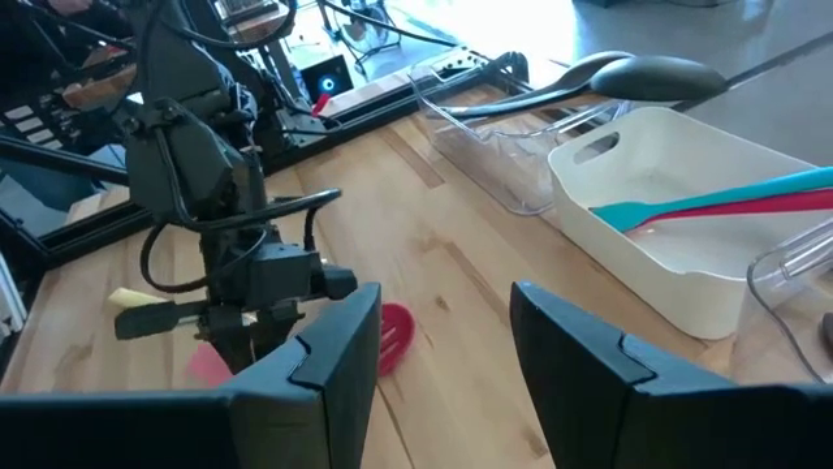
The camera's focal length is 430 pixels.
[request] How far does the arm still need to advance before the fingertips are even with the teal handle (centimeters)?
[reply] Approx. 19.8 centimeters.
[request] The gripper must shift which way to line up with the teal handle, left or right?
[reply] Right.
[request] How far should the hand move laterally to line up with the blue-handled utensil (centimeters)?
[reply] 18.0 centimeters right.
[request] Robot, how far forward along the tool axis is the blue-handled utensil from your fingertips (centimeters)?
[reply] Approx. 27.3 centimeters.
